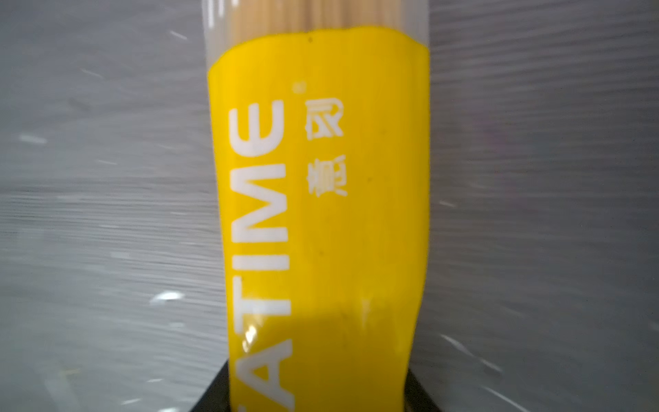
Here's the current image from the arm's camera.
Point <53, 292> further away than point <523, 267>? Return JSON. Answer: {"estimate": true}
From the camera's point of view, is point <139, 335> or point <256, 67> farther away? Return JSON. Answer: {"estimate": "point <139, 335>"}
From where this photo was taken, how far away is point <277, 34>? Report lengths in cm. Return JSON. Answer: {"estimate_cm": 6.1}
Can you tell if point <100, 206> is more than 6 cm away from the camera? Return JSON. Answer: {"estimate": true}
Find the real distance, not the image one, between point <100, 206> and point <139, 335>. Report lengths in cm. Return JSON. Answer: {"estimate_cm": 5.7}
